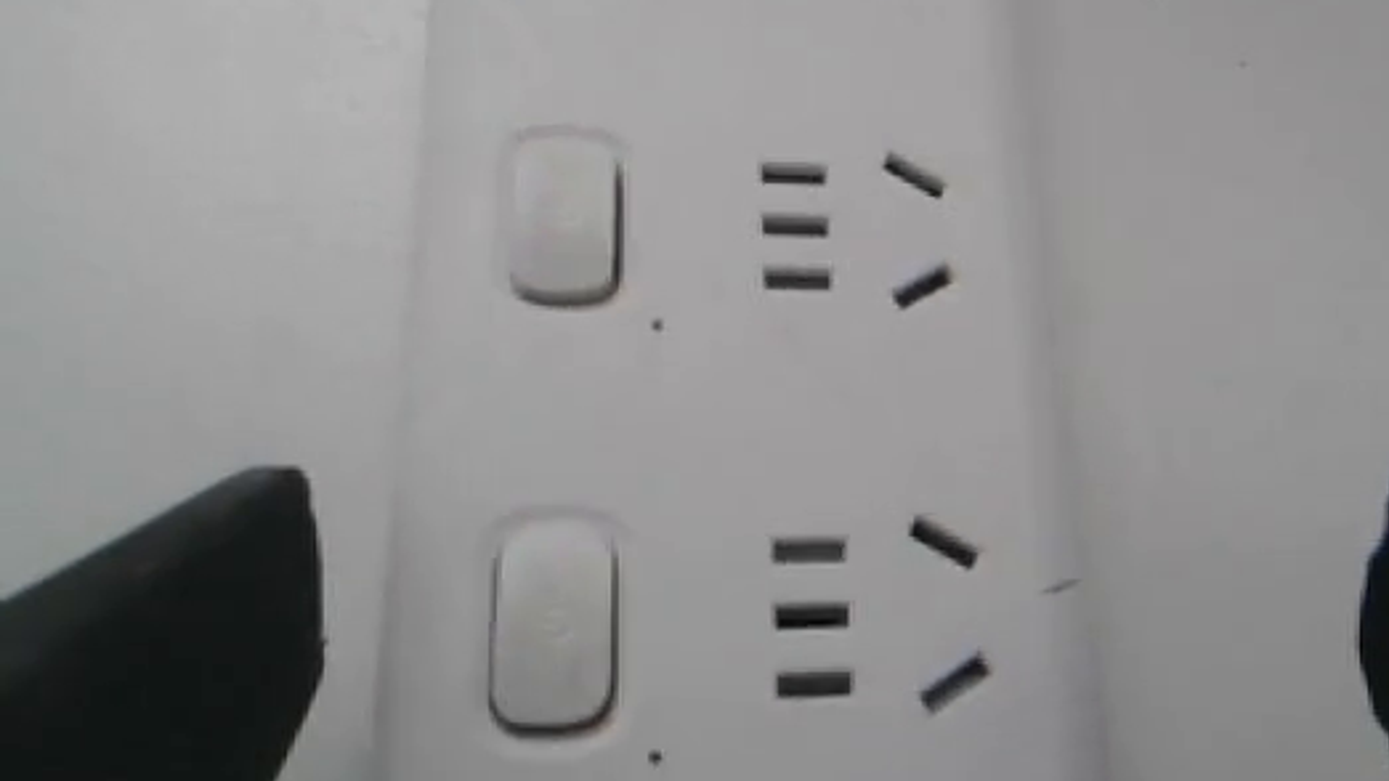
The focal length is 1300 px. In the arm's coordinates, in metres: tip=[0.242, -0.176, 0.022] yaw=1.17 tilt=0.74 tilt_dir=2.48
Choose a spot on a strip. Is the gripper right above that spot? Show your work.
Strip: pixel (768, 351)
Spot straight below the gripper: (836, 623)
Gap right in the image ≈ -0.007 m
Gap up in the image ≈ 0.027 m
Image right, in the arm's axes = (cos(yaw), sin(yaw)) = (cos(1.17), sin(1.17)) = (0.390, 0.921)
Image up, in the arm's axes = (-sin(yaw), cos(yaw)) = (-0.921, 0.390)
Move = gap right · image right + gap up · image up = -0.007 · (0.390, 0.921) + 0.027 · (-0.921, 0.390) = (-0.028, 0.004) m
Target = tip + move = (0.242, -0.176) + (-0.028, 0.004) = (0.214, -0.172) m
Length of the move = √((-0.028)² + 0.004²) = 0.028 m
Lined up (within 0.02 m)? 0.028 ≥ 0.02, so no
